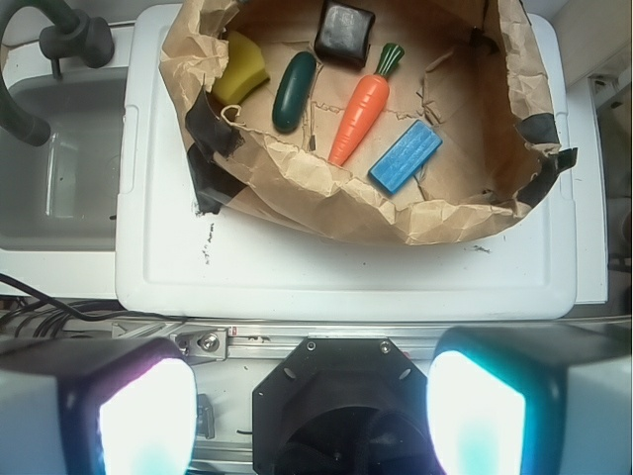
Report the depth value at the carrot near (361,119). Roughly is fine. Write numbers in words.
Twenty-seven centimetres.
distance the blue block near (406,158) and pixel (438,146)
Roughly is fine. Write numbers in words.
Three centimetres.
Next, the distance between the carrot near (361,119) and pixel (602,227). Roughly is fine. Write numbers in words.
Twenty-four centimetres.
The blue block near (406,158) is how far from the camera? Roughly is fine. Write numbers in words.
Twenty-seven centimetres.
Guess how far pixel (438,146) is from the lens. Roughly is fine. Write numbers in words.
Twenty-seven centimetres.
